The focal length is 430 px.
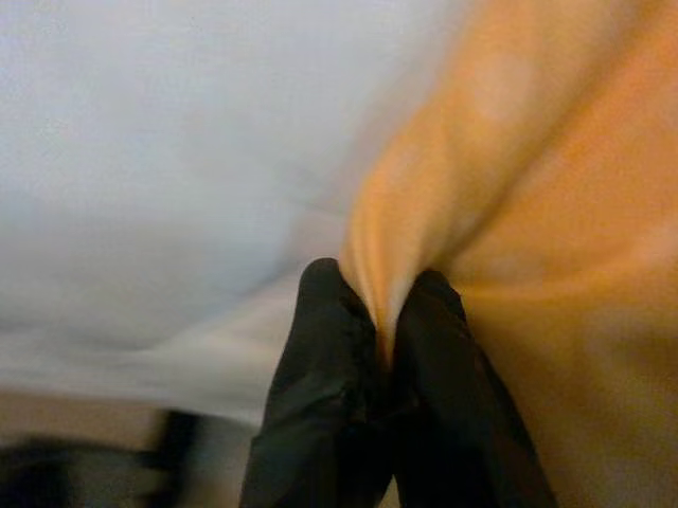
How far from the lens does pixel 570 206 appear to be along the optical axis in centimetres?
7.9

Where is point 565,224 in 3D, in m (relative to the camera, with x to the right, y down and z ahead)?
(0.043, -0.005, 0.080)

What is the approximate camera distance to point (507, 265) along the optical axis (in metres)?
0.085

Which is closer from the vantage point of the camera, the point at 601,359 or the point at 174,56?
the point at 601,359

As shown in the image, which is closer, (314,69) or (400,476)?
(400,476)

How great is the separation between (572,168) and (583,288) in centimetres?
2.3

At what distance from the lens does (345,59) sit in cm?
9.0

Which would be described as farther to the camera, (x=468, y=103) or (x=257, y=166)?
(x=257, y=166)

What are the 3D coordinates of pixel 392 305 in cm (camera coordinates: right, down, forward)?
(0.9, 0.9, 7.0)

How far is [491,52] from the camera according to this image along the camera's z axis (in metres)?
0.073

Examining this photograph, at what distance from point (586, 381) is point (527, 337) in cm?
1.2

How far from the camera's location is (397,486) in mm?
65

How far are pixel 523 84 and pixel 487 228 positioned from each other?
0.026 m

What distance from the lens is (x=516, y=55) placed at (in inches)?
2.78

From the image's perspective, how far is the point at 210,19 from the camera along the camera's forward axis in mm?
97

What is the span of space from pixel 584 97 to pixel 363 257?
0.153 feet

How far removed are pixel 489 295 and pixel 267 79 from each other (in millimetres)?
68

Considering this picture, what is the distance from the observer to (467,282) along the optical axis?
8.7 centimetres

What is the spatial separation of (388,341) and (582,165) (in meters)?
0.048

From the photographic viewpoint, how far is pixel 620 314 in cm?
7.7

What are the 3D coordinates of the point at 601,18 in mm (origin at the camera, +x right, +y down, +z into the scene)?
(42, -37, 68)
